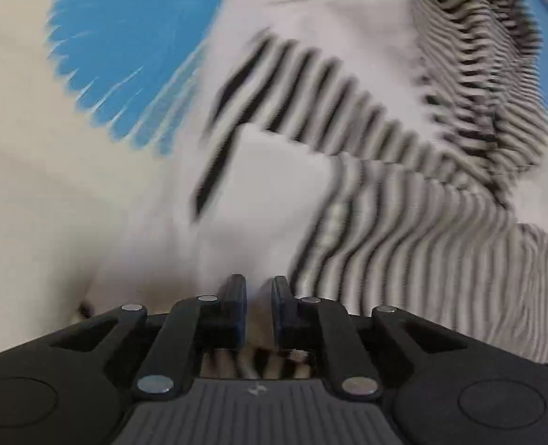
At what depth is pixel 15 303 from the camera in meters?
0.147

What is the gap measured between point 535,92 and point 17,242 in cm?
52.4

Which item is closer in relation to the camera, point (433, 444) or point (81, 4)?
point (433, 444)

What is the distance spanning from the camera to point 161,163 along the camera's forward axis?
189 millimetres

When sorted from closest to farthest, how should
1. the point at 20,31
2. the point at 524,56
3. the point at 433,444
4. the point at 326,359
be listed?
the point at 433,444 → the point at 326,359 → the point at 20,31 → the point at 524,56

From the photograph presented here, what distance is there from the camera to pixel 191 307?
0.325 ft

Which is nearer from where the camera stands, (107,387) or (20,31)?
(107,387)

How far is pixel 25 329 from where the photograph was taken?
0.147 metres

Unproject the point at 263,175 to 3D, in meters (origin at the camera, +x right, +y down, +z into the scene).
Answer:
(-0.005, -0.025, 0.183)

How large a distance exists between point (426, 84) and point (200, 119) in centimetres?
19.6

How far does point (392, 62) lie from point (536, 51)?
0.979ft

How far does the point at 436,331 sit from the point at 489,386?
2.9cm

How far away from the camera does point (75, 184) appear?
0.170 metres

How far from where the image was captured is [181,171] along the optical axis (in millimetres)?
184

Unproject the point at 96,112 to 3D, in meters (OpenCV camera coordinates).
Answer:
(-0.105, -0.064, 0.179)

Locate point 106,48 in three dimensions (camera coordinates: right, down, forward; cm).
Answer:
(-10.8, -11.2, 18.6)

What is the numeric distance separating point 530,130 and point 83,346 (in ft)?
1.373

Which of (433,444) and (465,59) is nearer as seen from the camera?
(433,444)

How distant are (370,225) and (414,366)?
13.3 cm

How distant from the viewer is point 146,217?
0.178m

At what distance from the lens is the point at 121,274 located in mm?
168

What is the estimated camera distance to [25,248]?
0.154 m

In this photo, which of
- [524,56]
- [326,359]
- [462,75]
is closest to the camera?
[326,359]
